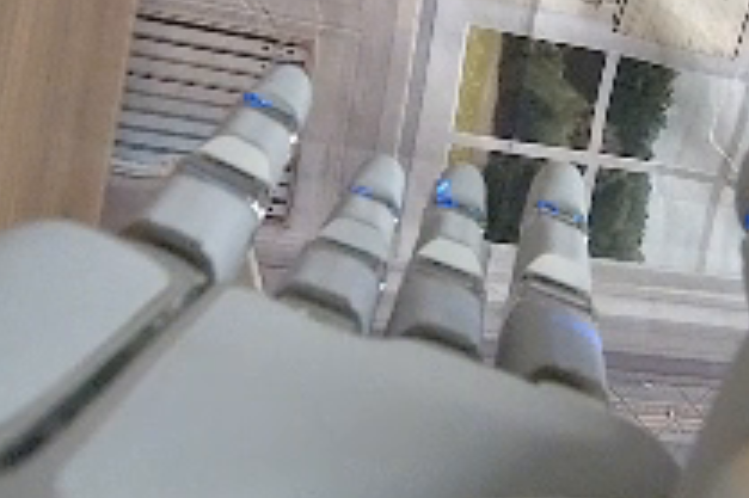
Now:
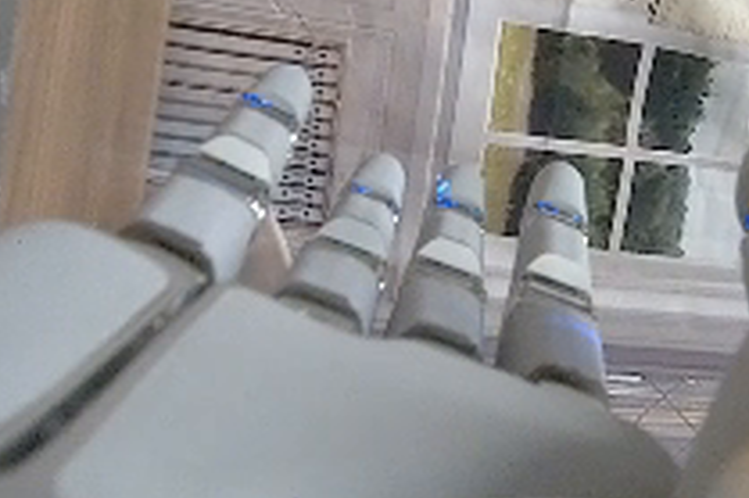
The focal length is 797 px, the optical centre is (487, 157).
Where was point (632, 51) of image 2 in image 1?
[596, 59]
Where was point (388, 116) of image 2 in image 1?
[354, 114]
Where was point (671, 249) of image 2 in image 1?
[631, 254]
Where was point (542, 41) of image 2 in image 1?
[507, 45]
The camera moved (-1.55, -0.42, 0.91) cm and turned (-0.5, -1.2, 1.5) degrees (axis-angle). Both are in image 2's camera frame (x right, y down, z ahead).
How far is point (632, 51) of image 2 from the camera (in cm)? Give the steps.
Match in image 1: (596, 59)
Lens distortion: small, but non-square pixels can throw off triangulation
Depth by eye ≈ 65.5 cm
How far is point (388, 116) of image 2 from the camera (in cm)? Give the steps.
Match in image 1: (354, 114)
Lens distortion: small
Without the rotation = (354, 114) rotated by (0.5, 1.2, -1.5) degrees = (370, 110)
Disparity in x = 370 − 388 = -18 px
Pixels from centre = 370 − 487 = -117 px
Depth = (focal length × move right − pixels from centre × move ahead) / disparity = (797 × (-1.55) − (-117) × 0.91) / (-18) = (-1235.35 − (-106.47)) / (-18) = -1128.88 / (-18) = 62.7 cm
